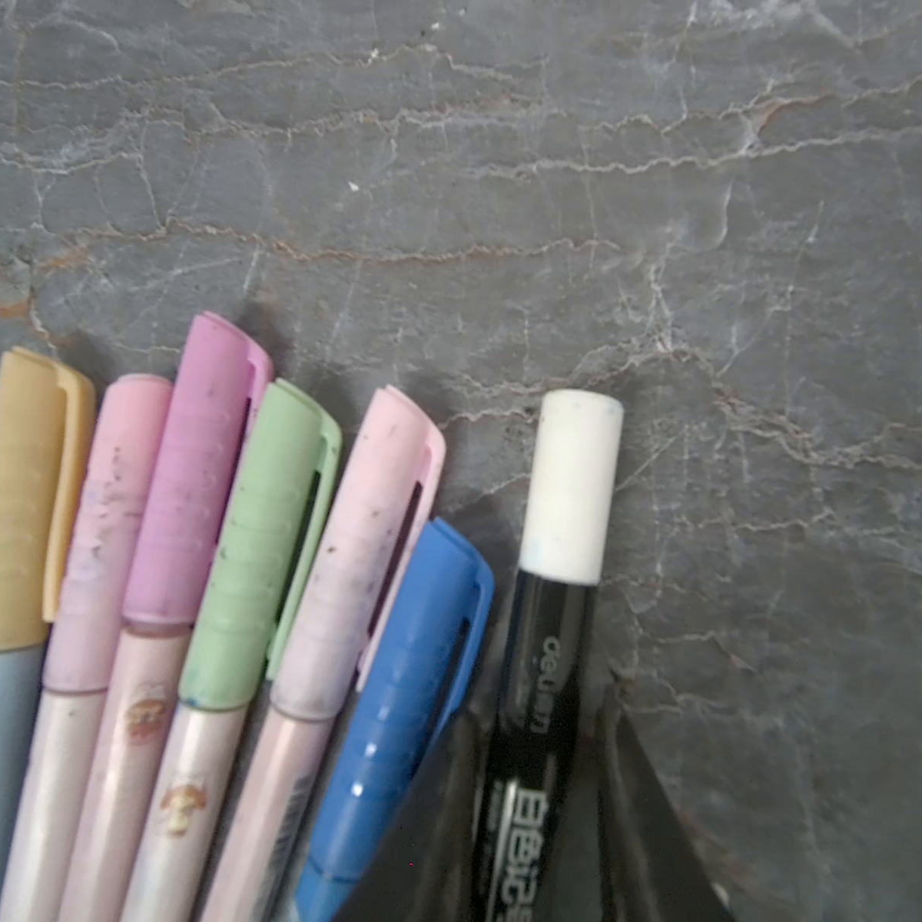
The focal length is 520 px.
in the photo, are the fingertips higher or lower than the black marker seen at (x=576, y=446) lower
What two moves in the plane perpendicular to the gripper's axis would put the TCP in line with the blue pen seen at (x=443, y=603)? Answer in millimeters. 14 millimeters left, 21 millimeters up
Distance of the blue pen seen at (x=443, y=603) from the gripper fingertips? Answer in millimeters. ~28 millimeters
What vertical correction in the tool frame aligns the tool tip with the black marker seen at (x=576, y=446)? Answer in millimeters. 46 millimeters up
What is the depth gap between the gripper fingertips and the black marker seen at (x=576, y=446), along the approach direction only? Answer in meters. ~0.020 meters
